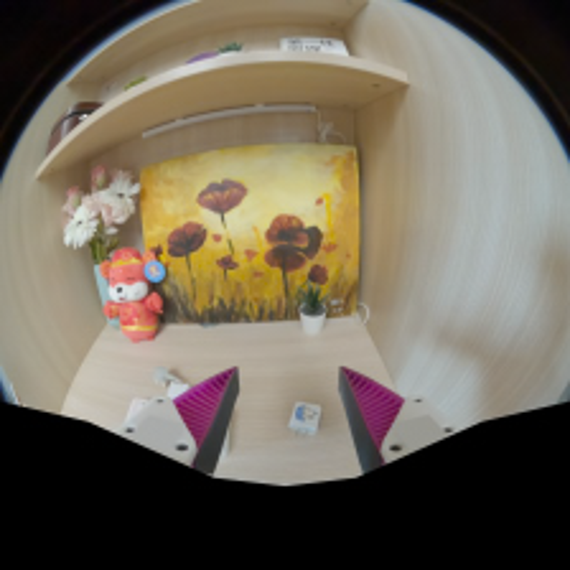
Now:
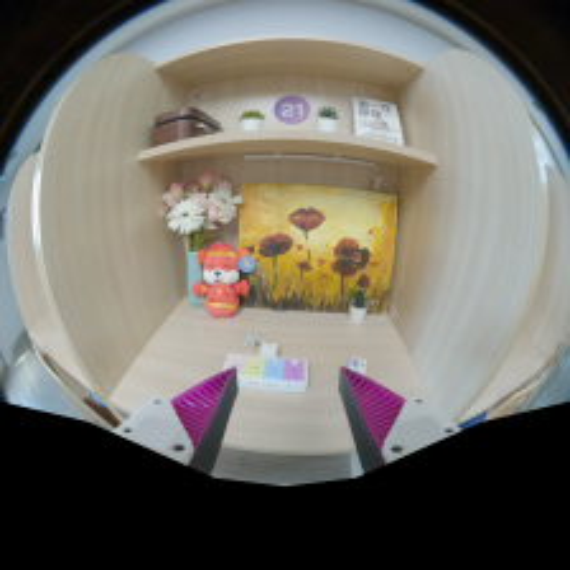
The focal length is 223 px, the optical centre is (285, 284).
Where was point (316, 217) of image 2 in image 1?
[235, 191]
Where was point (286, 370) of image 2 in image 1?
hidden
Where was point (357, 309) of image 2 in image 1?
[309, 316]
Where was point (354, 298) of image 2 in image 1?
[305, 302]
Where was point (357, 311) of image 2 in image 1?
[310, 319]
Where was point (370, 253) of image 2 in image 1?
[322, 232]
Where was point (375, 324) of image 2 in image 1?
[340, 333]
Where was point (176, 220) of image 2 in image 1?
[70, 232]
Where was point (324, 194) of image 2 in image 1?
[243, 158]
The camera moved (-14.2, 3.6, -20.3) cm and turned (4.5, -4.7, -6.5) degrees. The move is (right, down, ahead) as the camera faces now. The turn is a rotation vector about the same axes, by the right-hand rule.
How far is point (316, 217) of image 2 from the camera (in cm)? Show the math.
Same point in image 1: (235, 191)
Lens distortion: too large to triangulate
Estimated depth ≈ 65.0 cm
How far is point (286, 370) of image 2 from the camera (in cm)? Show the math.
Same point in image 1: hidden, so can't triangulate
Estimated depth ≈ 45.2 cm
